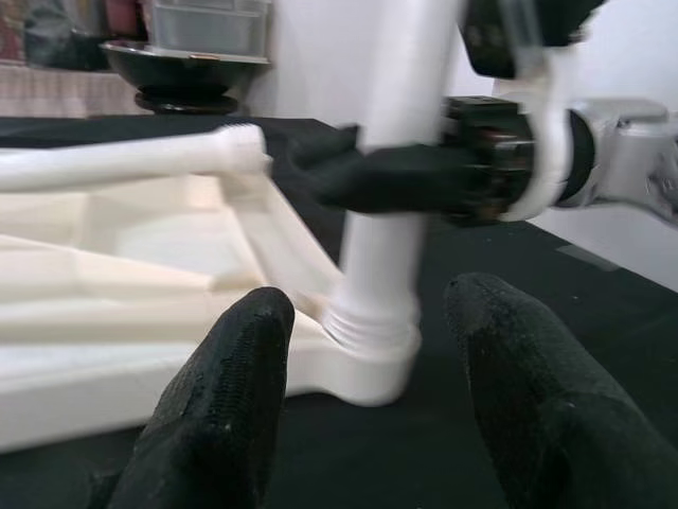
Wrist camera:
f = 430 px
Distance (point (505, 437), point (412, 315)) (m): 0.190
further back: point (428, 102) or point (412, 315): point (412, 315)
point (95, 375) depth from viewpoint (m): 0.219
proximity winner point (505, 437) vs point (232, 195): point (505, 437)
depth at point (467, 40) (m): 0.219
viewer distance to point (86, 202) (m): 0.392
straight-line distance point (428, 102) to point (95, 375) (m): 0.209
